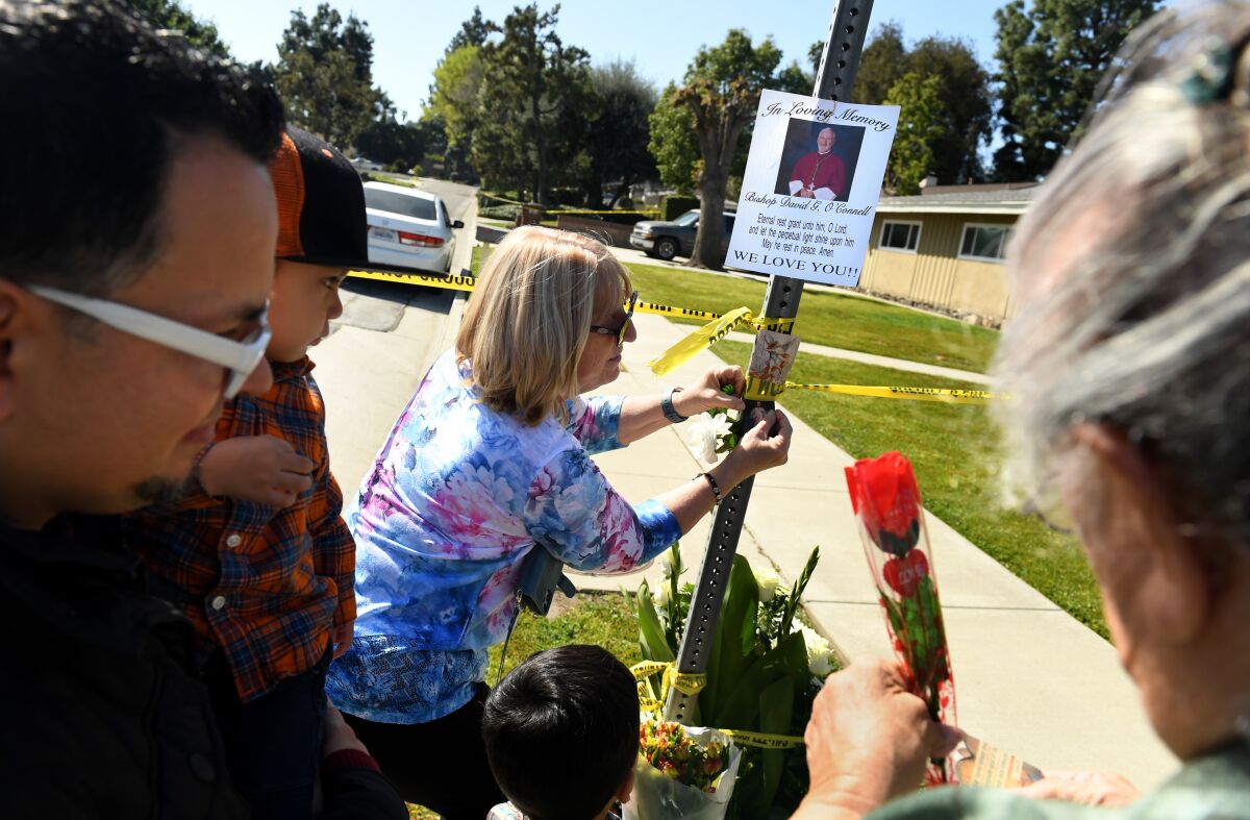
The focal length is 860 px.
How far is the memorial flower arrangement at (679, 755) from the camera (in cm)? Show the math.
Opposite edges: (640, 736), (728, 767)
Real span ~ 26.1 cm
Apparent span = sqrt((728 - 640)**2 + (767 - 736)**2) = 93 px
Distance = focal length * real span / apparent span = 860 * 26.1 / 93 = 241.4 cm
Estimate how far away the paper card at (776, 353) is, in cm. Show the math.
Opposite edges: (779, 332), (767, 381)
Real span ~ 14.2 cm
Apparent span = sqrt((779 - 767)**2 + (381 - 332)**2) = 50 px
Distance = focal length * real span / apparent span = 860 * 14.2 / 50 = 244.2 cm
